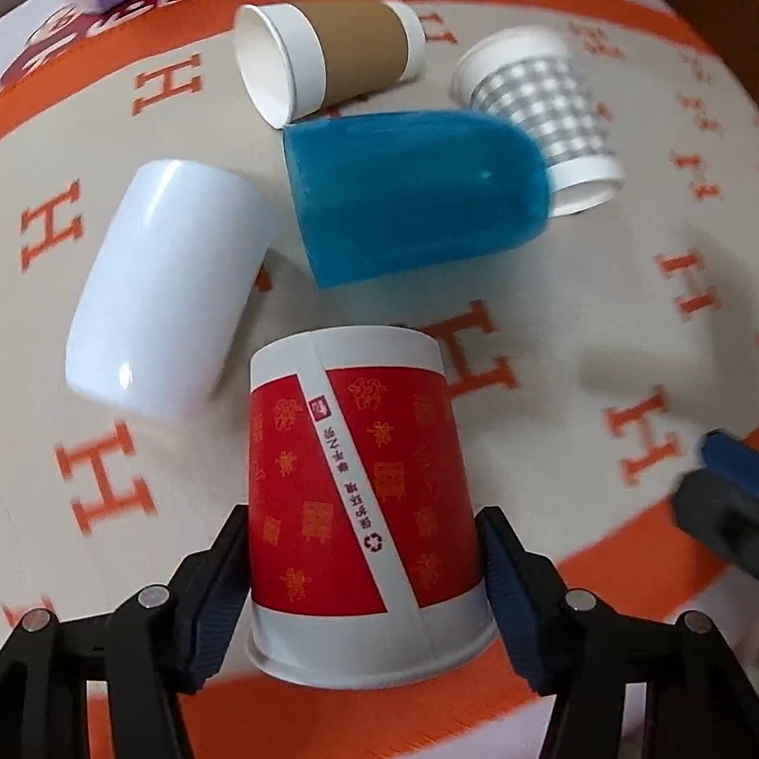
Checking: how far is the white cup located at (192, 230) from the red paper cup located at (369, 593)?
Looks like 12.5 centimeters.
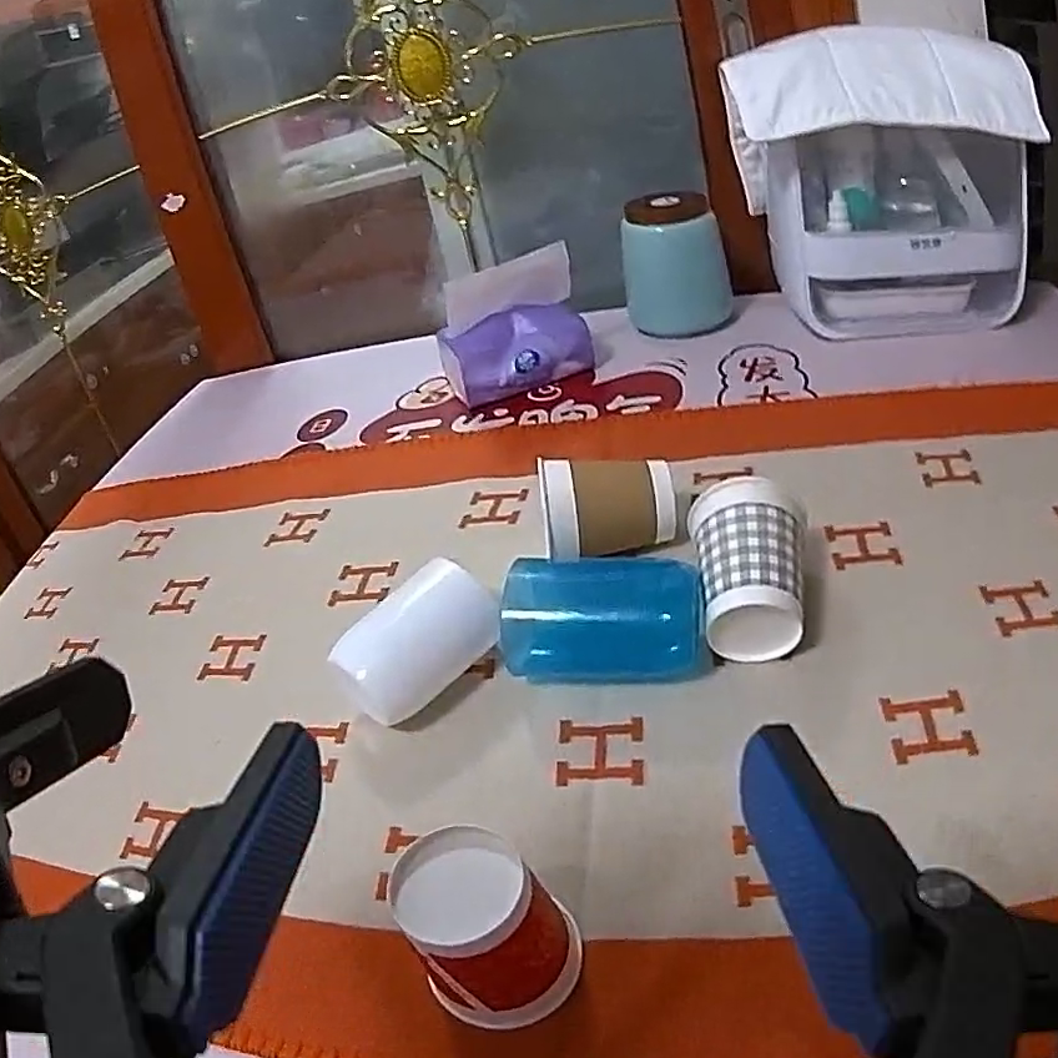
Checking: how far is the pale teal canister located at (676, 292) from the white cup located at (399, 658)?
Looks like 49.8 centimeters.
